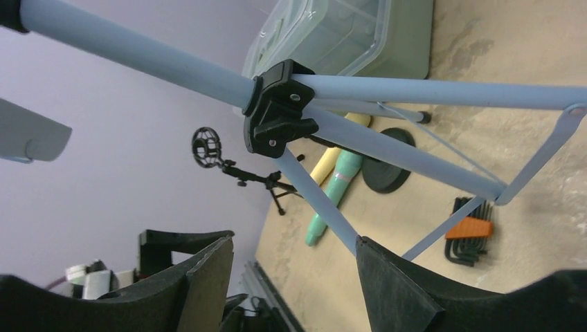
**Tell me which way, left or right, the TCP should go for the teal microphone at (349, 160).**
right

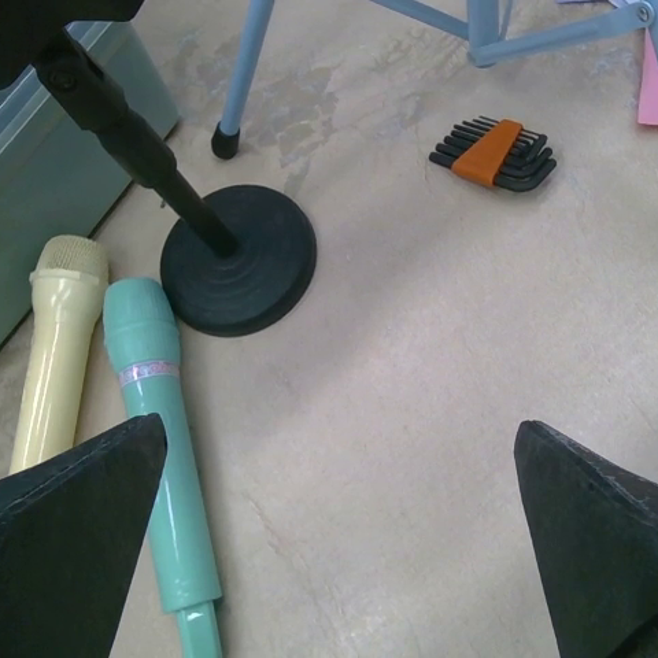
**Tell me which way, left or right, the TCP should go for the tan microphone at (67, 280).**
left

